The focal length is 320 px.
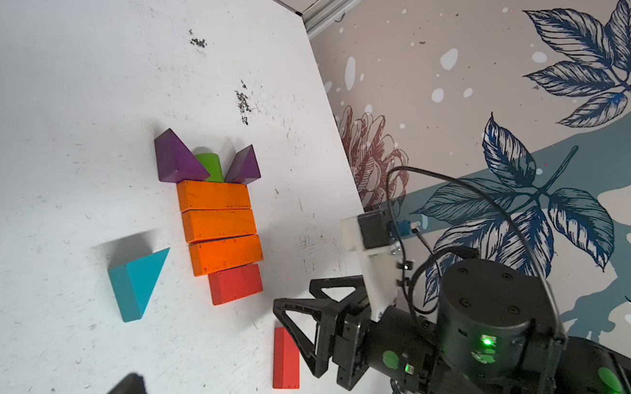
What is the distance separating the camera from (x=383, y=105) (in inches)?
27.83

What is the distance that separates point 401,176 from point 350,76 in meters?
0.241

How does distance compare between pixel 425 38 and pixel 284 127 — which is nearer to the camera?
pixel 284 127

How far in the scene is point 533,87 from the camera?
0.561 metres

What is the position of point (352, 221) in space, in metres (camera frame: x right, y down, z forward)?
(0.033, 0.021, 0.302)

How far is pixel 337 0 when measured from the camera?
72.3cm

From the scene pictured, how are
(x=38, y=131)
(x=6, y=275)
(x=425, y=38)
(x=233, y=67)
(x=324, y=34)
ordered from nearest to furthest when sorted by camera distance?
(x=6, y=275), (x=38, y=131), (x=233, y=67), (x=425, y=38), (x=324, y=34)

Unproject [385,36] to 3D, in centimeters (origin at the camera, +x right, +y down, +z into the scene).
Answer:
(14.2, -31.3, 69.1)

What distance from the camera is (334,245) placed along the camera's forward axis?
1.794 ft

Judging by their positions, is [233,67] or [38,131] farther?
[233,67]

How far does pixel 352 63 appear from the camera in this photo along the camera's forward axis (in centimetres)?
73.6

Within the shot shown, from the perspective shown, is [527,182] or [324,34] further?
[324,34]

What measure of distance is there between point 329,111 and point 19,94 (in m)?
0.533

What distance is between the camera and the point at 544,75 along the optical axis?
21.74 inches

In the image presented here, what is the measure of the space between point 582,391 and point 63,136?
0.426m

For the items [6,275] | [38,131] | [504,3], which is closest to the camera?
[6,275]

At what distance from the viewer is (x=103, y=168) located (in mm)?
266

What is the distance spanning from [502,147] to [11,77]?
66.5 cm

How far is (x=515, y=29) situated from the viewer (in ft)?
1.866

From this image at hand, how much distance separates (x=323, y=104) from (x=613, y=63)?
449mm

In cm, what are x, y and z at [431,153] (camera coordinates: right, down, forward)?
(22.6, -8.1, 66.3)

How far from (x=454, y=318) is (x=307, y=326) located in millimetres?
180

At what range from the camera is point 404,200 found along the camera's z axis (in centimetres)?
70.5
